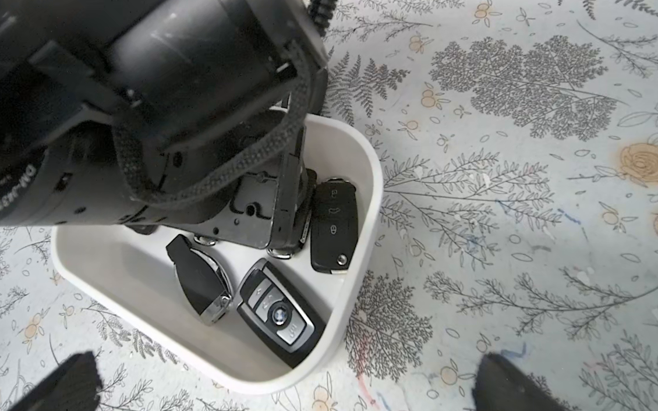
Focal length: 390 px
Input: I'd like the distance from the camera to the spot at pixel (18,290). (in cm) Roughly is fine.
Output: It's about 36cm away.
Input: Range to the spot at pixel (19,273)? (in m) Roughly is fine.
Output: Maybe 0.37m.
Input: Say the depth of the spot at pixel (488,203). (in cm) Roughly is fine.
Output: Somewhere near 29cm.
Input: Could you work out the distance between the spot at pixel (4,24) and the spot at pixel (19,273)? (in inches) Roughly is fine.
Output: It comes to 16in.
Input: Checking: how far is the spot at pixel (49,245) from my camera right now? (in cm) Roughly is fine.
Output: The spot at pixel (49,245) sits about 37cm away.
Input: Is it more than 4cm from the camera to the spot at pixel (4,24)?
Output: Yes.
